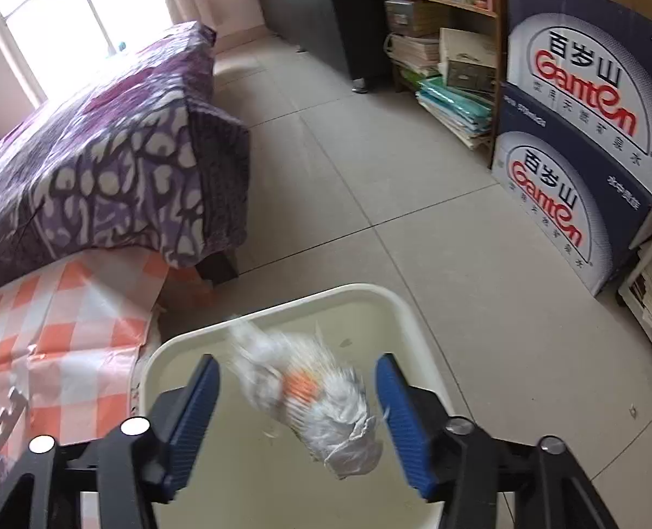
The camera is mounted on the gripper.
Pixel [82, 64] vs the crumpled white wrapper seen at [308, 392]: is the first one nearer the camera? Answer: no
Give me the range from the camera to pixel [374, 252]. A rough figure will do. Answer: It's 621 millimetres away.
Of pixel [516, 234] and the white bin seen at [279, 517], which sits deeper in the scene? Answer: Pixel [516, 234] is the more distant one.
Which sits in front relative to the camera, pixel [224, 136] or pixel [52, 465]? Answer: The nearer one is pixel [52, 465].
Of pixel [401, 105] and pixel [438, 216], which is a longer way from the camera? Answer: It's pixel [401, 105].
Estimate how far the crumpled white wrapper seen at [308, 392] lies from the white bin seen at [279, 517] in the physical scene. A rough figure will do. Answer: 353 millimetres
